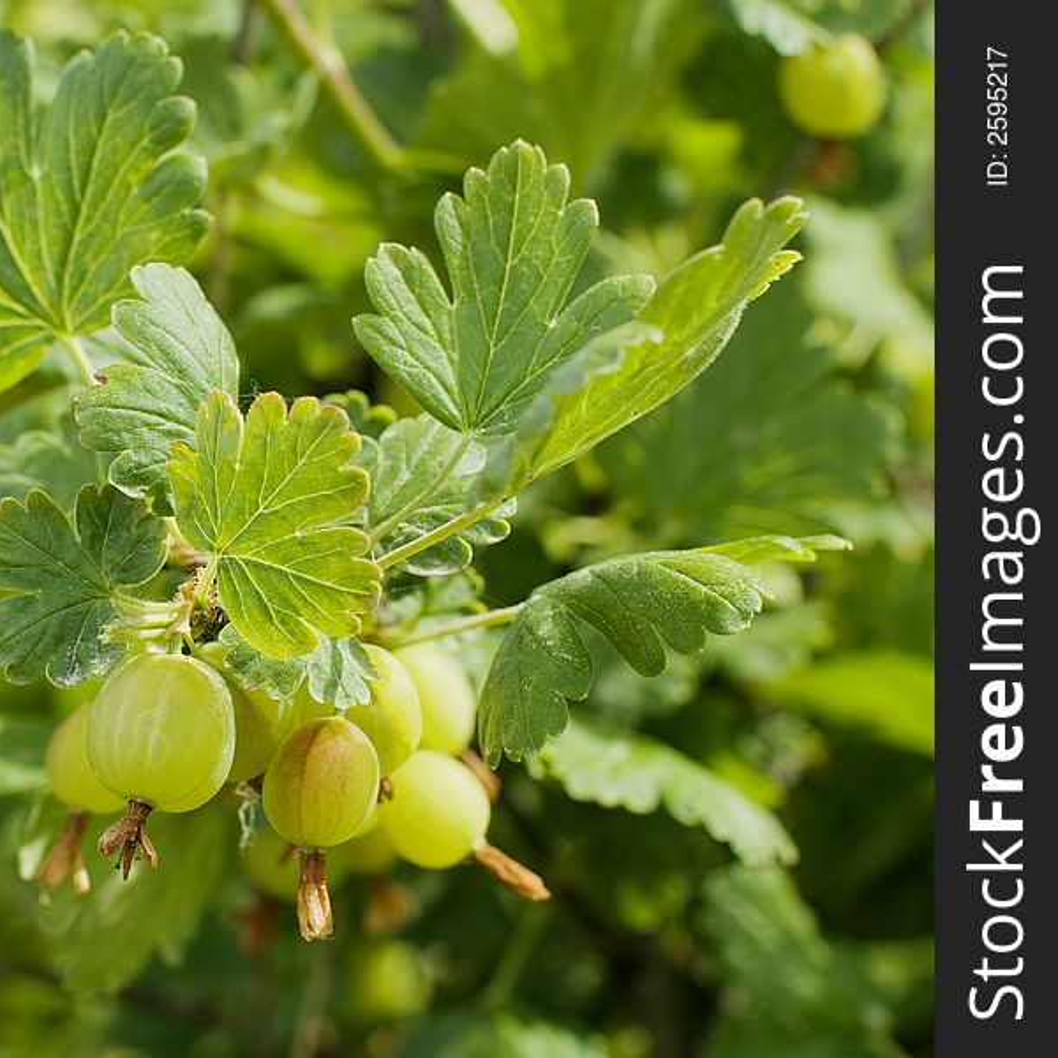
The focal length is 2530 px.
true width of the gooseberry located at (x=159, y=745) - 1.7 cm
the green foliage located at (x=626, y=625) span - 4.6 cm
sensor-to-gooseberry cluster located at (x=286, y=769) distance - 28.8 cm
